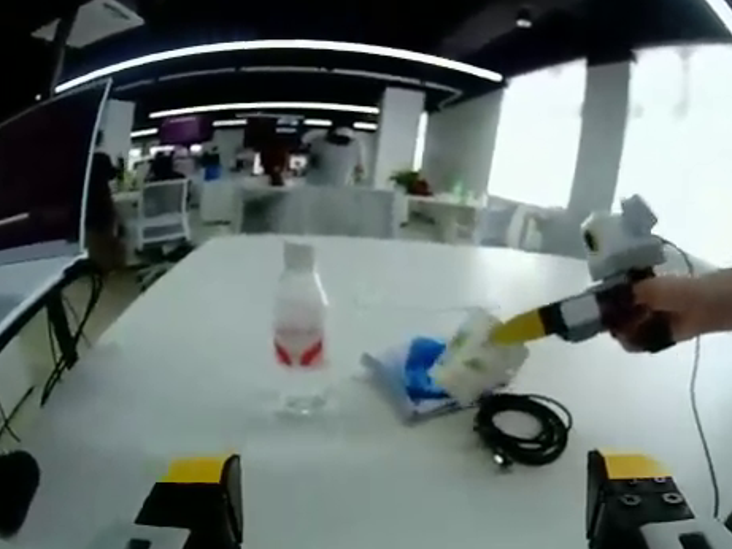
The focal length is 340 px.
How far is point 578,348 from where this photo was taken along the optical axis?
50.5 centimetres

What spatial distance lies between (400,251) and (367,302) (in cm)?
43.6

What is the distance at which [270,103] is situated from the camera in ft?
18.513

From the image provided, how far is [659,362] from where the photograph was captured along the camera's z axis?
1.495ft

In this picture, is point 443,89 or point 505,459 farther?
point 443,89

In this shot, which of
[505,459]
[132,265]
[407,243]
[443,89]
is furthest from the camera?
[443,89]

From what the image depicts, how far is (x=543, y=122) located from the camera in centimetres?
319.2

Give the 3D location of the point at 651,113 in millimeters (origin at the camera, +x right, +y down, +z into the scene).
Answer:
(2237, -1436, 1771)

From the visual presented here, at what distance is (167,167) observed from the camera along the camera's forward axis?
8.346 feet

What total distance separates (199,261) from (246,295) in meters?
0.303

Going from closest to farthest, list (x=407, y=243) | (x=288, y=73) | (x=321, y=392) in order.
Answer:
1. (x=321, y=392)
2. (x=407, y=243)
3. (x=288, y=73)

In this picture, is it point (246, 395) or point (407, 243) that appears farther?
point (407, 243)

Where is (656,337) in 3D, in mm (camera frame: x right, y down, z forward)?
(258, 48, 215)

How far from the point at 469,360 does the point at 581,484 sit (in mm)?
176

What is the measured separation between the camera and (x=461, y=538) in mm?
191

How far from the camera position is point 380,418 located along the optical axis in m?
0.330

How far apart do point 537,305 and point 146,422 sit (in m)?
0.761

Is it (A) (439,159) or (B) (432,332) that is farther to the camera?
(A) (439,159)

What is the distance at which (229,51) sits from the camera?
3.645m

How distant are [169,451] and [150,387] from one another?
11.6 centimetres

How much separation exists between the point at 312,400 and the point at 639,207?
37.0 cm

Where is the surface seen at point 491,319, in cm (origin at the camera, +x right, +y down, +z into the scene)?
(11.5, 4.0, 29.2)

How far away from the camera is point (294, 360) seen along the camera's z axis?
11.86 inches
